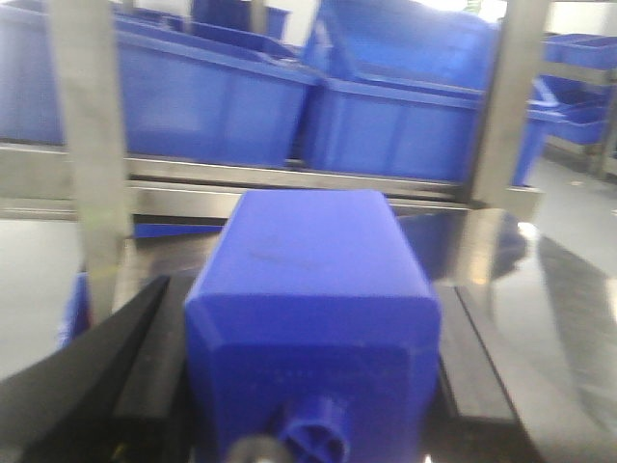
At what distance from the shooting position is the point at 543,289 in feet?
1.914

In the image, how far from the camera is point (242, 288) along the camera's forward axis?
76 mm

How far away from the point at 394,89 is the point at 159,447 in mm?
748

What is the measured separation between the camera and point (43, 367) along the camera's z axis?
7.5 cm

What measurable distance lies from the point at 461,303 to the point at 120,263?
0.611 m

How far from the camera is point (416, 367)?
77 mm

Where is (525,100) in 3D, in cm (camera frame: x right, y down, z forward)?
(36.0, -17.2, 75.9)

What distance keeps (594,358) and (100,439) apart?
52.4 centimetres

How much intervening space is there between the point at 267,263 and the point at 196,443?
0.036 m

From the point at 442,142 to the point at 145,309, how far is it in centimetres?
80.0

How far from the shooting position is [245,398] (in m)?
0.079

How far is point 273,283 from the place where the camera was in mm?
78

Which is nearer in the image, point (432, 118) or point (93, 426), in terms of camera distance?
point (93, 426)

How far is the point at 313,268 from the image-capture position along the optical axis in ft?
0.270

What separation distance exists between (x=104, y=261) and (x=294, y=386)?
61.5cm

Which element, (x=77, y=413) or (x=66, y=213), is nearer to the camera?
(x=77, y=413)

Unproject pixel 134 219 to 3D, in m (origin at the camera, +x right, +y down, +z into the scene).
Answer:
(-0.221, 0.013, 0.654)

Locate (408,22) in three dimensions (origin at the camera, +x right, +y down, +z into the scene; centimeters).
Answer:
(23.6, -39.8, 102.1)

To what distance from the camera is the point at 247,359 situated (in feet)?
0.249

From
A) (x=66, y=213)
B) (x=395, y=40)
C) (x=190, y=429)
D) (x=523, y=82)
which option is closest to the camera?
(x=190, y=429)

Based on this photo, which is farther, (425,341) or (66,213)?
(66,213)

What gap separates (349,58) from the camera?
76.2cm

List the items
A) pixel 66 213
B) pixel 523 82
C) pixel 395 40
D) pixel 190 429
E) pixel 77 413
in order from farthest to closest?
pixel 395 40 > pixel 523 82 > pixel 66 213 > pixel 190 429 > pixel 77 413
